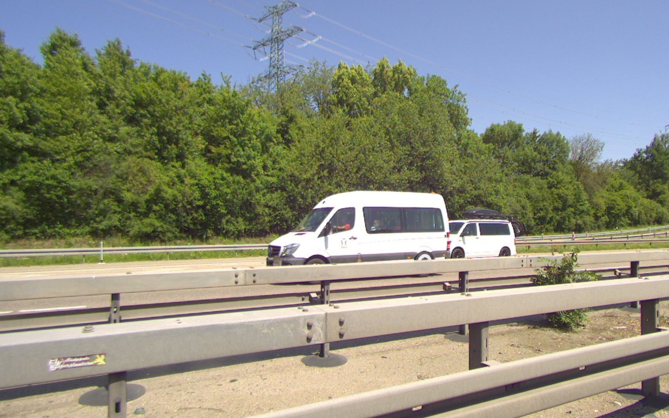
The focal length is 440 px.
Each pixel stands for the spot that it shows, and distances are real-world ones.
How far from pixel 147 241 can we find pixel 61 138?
7.36m

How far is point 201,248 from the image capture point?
27838mm

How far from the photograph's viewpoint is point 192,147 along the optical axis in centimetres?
3241

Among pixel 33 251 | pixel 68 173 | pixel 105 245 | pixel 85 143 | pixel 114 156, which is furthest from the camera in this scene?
pixel 85 143

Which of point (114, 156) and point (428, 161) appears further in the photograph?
point (428, 161)

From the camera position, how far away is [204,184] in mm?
30573

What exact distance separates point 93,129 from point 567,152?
60.1m

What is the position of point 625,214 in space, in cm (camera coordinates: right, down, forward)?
(4951, 92, 7206)

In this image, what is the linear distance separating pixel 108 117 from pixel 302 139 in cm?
1421

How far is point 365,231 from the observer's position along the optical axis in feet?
43.5

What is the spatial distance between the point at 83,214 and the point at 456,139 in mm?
38350

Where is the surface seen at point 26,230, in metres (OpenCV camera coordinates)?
(-17.01, 1.17, 25.69)

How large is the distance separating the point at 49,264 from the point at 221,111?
16573 mm

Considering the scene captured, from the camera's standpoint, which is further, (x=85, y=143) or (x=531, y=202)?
(x=531, y=202)

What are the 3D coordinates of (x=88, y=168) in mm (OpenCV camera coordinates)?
(-16242, -2573, 30539)

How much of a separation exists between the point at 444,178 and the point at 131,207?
28.6 metres

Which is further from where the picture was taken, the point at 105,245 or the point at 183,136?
the point at 183,136

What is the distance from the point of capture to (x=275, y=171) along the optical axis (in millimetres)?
35518

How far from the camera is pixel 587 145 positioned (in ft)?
205

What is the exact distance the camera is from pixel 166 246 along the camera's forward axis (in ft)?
83.0

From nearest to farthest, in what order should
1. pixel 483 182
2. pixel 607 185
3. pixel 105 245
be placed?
pixel 105 245 → pixel 483 182 → pixel 607 185

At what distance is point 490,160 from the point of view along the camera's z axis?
54.6 meters

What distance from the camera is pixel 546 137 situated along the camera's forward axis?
6148cm
